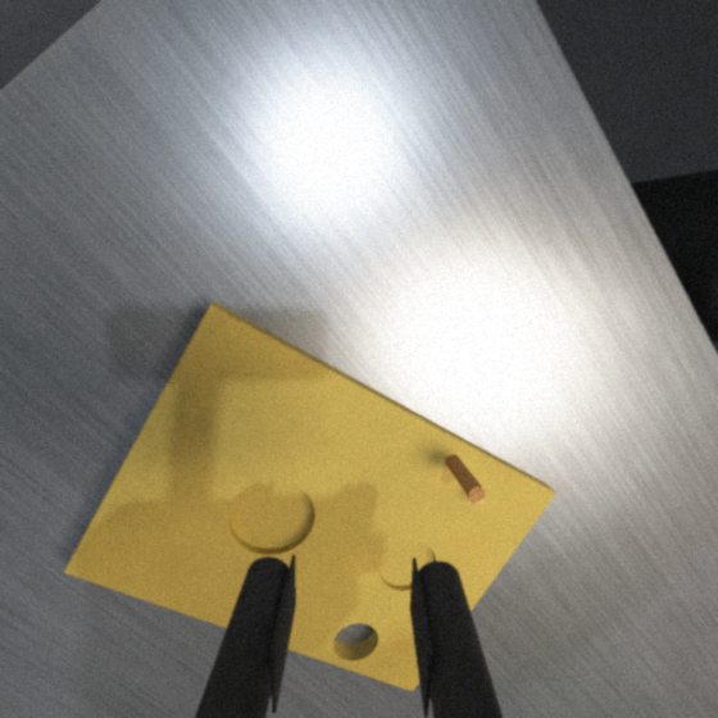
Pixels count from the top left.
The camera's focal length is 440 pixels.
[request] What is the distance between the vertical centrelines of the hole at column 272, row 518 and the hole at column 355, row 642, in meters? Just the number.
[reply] 0.080
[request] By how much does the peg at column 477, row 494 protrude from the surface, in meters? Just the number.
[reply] 0.026
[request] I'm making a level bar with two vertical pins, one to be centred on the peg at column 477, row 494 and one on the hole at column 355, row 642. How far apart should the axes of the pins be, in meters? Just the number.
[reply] 0.101
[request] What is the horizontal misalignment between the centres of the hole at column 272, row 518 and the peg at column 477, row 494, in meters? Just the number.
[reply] 0.081
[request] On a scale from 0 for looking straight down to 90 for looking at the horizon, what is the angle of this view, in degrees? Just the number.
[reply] 17
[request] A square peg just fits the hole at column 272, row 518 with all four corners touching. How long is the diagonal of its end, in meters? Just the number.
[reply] 0.036
